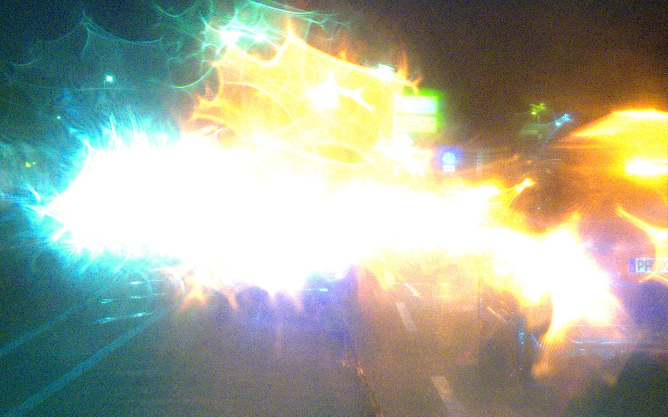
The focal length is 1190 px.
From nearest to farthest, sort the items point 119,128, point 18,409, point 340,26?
1. point 18,409
2. point 340,26
3. point 119,128

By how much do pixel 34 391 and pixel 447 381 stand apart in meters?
3.14

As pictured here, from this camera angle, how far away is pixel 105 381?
30.2 ft

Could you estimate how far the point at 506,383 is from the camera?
9.30 meters

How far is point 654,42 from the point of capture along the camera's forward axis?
8.11 m

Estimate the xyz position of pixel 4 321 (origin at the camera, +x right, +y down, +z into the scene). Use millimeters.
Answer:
(-3532, 1259, 12852)

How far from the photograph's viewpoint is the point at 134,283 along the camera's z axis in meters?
19.0

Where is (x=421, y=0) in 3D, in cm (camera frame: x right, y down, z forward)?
(460, -1041, 6109)

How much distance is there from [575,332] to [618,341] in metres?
0.29

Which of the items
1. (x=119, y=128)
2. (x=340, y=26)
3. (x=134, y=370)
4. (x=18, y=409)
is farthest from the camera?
(x=119, y=128)

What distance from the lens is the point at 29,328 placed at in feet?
40.9

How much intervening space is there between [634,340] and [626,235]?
71cm

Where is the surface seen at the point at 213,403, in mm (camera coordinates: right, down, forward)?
(-822, 1381, 8296)

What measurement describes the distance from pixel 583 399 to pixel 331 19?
54.4 metres

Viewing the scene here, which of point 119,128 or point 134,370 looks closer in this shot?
point 134,370

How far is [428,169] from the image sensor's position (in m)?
61.9

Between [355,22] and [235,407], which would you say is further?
[355,22]

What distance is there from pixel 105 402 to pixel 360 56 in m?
54.2

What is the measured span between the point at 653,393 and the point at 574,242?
118 cm

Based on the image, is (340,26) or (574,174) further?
(340,26)

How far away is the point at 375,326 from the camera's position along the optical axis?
1431 cm

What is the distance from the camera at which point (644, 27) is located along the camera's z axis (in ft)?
26.3

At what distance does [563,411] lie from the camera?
8138mm
